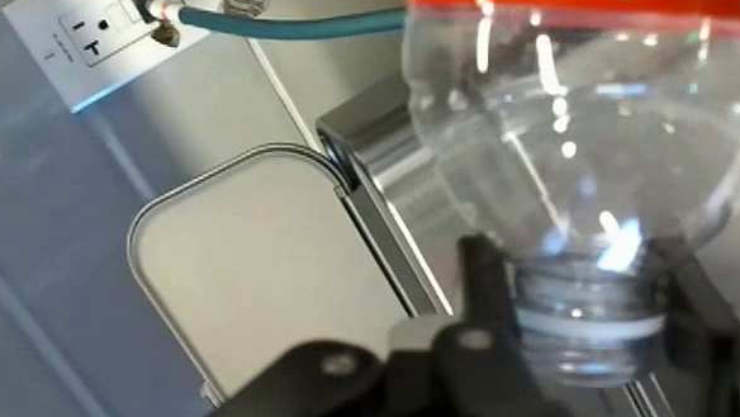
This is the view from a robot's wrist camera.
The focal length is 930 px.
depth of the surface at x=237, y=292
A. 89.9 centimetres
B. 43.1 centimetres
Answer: B.
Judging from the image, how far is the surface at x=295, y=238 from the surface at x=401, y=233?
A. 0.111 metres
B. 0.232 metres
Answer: A.
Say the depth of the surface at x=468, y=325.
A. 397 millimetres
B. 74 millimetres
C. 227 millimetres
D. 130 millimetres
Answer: D.
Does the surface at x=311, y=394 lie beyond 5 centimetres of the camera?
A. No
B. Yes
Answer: B.
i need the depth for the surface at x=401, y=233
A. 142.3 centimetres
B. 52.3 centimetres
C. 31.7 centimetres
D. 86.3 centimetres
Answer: C.
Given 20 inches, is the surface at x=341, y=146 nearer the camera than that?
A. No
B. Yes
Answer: B.
